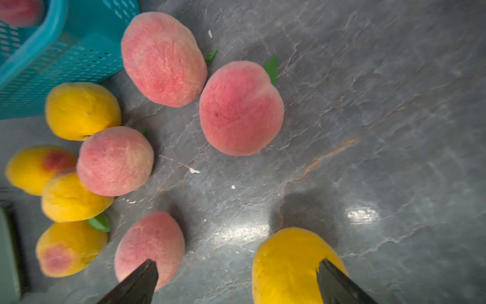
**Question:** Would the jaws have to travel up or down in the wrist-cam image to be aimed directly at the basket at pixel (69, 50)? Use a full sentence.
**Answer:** In the wrist camera frame, the gripper points at the basket by going up.

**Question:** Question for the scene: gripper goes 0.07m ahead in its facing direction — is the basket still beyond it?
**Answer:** yes

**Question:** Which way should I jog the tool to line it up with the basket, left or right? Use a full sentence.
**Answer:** To center on the basket, the arm must translate left.

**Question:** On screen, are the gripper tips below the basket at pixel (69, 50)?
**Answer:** Yes.

